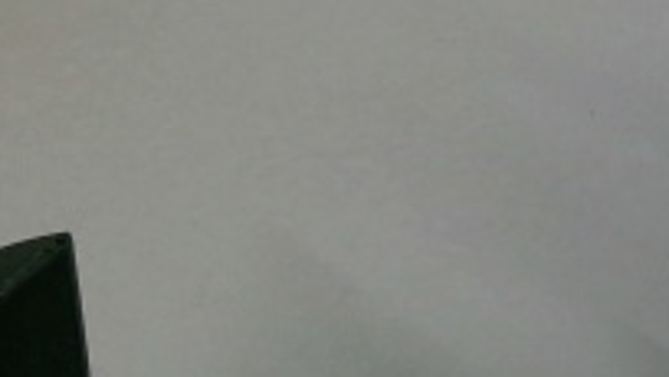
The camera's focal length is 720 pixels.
Input: Depth estimate for pixel (x=460, y=372), please. Report lengths in millimetres.
Output: 121 mm.
Input: Checking: how far is pixel (x=244, y=211) from my camera right now in millimetres?
Output: 151 mm.
Input: Can you tell me whether pixel (x=598, y=172) or pixel (x=257, y=113) is closer to the camera?
Output: Pixel (x=598, y=172).
Input: Please determine how far apart pixel (x=460, y=372) and pixel (x=598, y=172) are. Report lengths in millimetres.
Output: 50 mm.
Input: Does the gap between the lens and pixel (x=345, y=155) exceed 70 mm?
Output: Yes.
